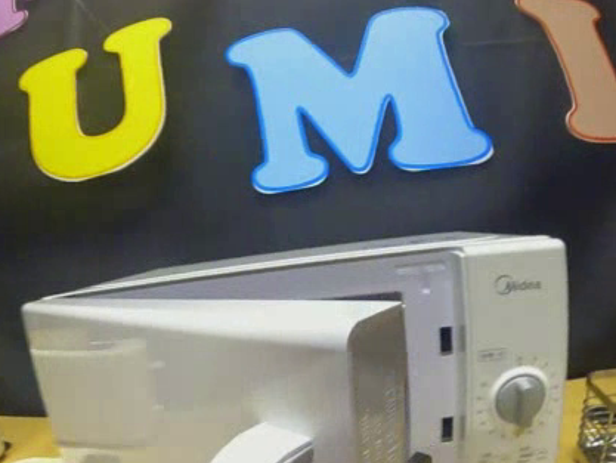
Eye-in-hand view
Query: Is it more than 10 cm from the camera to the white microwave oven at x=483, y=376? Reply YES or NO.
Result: YES
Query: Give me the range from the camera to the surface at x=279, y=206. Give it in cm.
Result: Its depth is about 67.9 cm.
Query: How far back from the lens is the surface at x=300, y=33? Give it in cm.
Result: 69.2 cm, roughly.
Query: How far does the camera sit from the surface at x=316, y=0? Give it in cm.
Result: The surface at x=316, y=0 sits about 69.3 cm away.
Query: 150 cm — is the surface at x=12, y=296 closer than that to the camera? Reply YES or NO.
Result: YES
